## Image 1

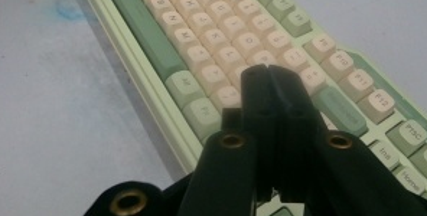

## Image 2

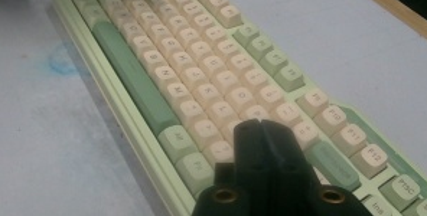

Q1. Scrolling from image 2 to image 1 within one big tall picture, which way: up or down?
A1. down

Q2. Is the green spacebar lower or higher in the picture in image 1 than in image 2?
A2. higher

